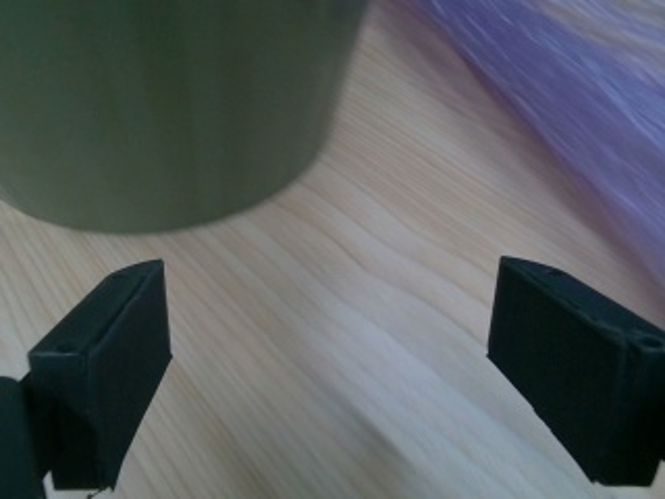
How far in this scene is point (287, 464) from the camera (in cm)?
12.0

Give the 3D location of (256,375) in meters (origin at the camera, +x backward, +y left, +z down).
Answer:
(-0.133, 0.023, 0.037)

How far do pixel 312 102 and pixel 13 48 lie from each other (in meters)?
0.089

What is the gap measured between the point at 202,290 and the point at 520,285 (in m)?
0.098

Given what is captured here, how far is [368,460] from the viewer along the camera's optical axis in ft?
0.409

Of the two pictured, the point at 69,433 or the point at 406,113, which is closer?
the point at 69,433

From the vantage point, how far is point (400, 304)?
0.156m

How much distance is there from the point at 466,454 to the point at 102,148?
0.436 feet

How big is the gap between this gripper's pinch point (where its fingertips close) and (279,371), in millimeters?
40

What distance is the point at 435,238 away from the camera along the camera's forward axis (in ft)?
0.577

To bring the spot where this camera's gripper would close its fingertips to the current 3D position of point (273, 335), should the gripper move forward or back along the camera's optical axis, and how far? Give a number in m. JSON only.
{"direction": "forward", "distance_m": 0.029}

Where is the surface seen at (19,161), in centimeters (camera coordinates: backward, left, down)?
(-12.4, 9.2, -2.6)

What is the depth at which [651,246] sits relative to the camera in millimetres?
191

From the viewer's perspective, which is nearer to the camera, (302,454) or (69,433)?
(69,433)

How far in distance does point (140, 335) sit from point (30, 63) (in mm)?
70

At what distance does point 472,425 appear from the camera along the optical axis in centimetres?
13.5

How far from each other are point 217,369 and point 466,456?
0.246 ft

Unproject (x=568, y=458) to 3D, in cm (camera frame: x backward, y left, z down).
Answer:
(-13.4, -6.6, 5.9)

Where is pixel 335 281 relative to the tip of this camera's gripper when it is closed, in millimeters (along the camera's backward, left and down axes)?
(-44, -3, 5)

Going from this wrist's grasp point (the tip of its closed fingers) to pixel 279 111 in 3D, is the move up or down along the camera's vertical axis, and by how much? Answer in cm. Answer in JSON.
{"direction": "up", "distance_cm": 5.0}

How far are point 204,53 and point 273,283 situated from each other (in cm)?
7.6

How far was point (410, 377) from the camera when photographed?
0.141 meters

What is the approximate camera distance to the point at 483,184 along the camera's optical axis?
0.198 metres

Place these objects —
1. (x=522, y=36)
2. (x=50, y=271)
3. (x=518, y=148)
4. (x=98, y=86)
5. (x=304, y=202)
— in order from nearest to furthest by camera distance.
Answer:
(x=98, y=86)
(x=50, y=271)
(x=304, y=202)
(x=518, y=148)
(x=522, y=36)

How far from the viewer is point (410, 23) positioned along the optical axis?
0.893 feet

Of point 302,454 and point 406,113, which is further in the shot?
point 406,113

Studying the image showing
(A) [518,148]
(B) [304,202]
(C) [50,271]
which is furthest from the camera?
(A) [518,148]
